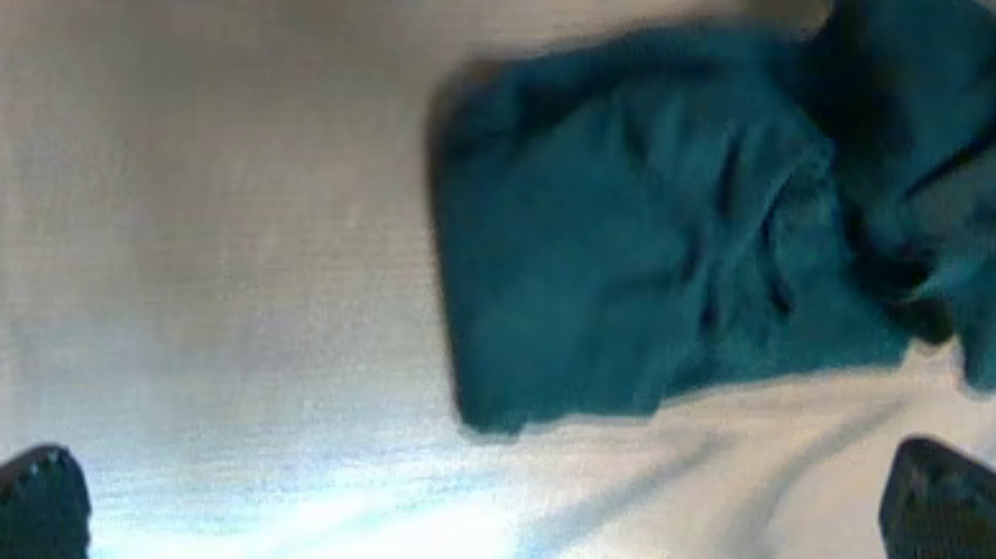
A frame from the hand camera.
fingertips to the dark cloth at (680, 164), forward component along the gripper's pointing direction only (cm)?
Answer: approx. 20.6 cm
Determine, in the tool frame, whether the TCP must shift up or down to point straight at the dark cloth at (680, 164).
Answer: down
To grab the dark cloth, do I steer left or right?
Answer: right
